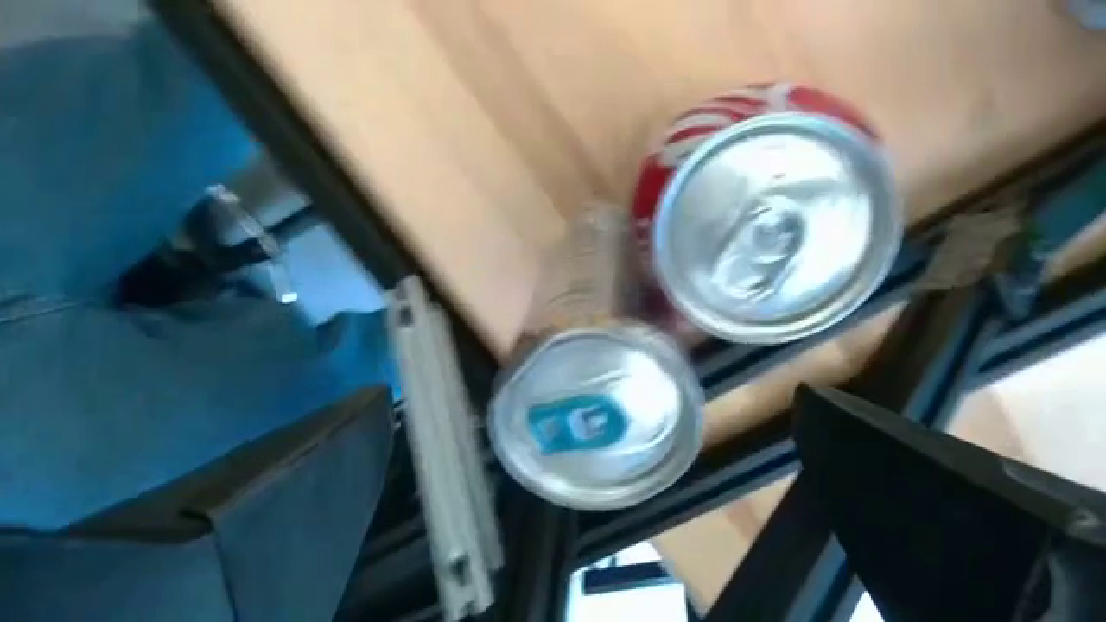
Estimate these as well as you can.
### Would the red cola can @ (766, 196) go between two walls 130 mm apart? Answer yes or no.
Yes.

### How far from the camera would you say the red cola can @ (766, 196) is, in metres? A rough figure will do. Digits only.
0.13

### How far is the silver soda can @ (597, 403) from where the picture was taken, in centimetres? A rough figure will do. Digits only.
14

